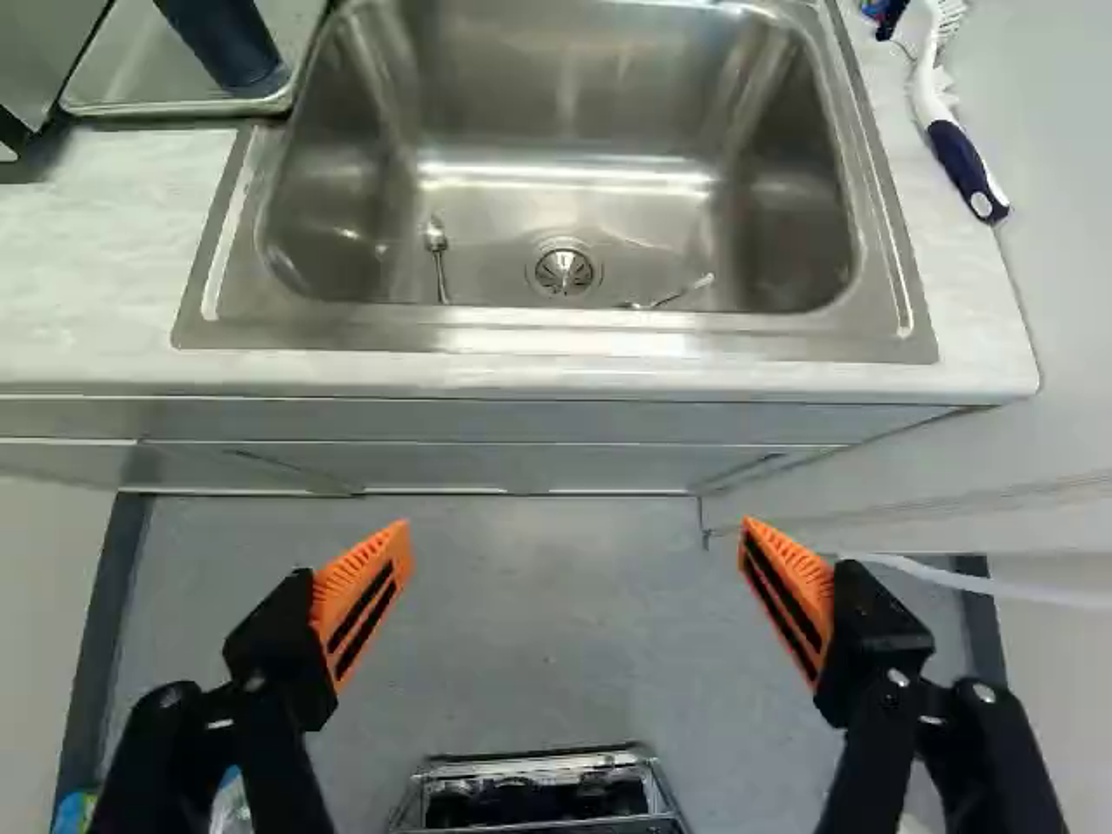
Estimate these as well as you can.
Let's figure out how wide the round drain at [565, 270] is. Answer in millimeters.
Close to 94 mm.

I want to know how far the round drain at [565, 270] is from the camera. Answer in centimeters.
Somewhere near 60.8 cm.

